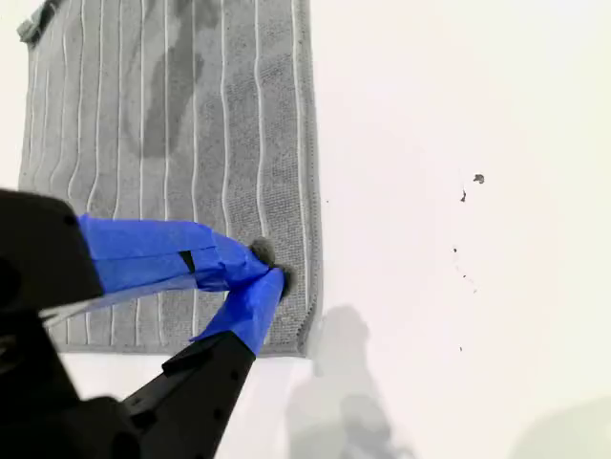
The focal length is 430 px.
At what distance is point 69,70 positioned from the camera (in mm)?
369

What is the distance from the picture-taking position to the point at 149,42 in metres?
0.306

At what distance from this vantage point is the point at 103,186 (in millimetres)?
312

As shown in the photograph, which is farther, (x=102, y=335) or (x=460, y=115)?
(x=102, y=335)

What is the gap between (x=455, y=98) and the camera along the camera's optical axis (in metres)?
0.179

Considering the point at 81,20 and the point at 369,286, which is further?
the point at 81,20

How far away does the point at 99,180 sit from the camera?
31.6 cm

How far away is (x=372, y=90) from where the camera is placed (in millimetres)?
202

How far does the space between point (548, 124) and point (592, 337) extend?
0.075m

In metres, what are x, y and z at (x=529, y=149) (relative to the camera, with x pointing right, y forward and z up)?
(0.081, 0.160, 0.029)

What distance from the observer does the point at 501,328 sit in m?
0.155

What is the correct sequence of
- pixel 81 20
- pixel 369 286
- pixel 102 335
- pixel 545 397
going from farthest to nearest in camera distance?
pixel 81 20
pixel 102 335
pixel 369 286
pixel 545 397

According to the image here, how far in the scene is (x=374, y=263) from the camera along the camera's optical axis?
18.7 cm

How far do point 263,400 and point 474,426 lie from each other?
97 millimetres

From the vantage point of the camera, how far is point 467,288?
0.164 m

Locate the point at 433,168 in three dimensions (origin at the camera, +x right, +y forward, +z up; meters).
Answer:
(0.052, 0.179, 0.025)

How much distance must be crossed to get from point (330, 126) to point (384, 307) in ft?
0.298

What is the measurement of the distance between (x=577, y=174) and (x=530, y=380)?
73 mm

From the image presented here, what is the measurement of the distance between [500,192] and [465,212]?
0.015 meters

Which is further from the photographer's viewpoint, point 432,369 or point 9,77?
point 9,77

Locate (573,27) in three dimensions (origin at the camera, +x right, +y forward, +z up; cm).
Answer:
(9.8, 15.9, 7.4)

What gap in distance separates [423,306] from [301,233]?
0.222 feet

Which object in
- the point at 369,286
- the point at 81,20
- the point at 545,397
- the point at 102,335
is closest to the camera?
the point at 545,397
